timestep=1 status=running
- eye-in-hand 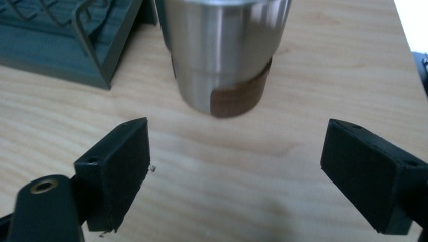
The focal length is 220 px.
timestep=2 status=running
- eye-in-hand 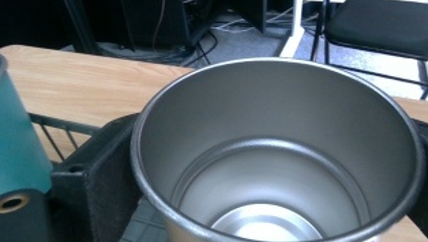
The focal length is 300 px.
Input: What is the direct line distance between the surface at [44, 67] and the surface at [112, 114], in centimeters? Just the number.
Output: 22.7
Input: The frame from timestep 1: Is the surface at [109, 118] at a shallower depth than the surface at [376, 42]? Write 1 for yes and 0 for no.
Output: 1
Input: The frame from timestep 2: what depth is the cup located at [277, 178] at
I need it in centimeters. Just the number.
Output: 12.8
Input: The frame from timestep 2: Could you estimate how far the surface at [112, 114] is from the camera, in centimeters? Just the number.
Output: 41.8
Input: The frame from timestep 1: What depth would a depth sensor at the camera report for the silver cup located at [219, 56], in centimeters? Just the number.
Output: 11.0
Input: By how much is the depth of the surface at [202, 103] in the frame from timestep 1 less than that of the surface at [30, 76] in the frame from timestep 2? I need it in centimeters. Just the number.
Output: 37.6
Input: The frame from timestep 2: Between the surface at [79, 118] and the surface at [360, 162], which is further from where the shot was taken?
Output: surface at [79, 118]
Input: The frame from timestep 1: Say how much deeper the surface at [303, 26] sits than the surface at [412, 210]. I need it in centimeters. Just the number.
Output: 15.9
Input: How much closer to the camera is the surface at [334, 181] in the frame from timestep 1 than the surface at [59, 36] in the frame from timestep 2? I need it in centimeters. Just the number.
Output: 143.9
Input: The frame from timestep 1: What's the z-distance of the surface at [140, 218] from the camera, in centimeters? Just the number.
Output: 11.9
